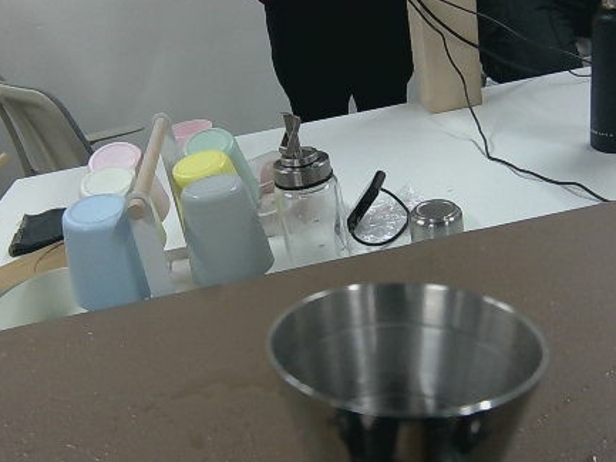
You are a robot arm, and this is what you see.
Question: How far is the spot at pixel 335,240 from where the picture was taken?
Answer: Approximately 58.8 centimetres

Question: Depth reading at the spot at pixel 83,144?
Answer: Approximately 129.5 centimetres

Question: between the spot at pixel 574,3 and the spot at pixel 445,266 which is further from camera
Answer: The spot at pixel 574,3

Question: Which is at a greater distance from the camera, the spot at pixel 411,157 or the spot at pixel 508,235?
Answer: The spot at pixel 411,157

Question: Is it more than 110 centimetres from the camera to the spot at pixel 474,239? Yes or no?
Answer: No

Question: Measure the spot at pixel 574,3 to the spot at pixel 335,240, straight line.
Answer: Approximately 109.1 centimetres

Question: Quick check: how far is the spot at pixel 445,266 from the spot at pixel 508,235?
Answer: Approximately 6.6 centimetres

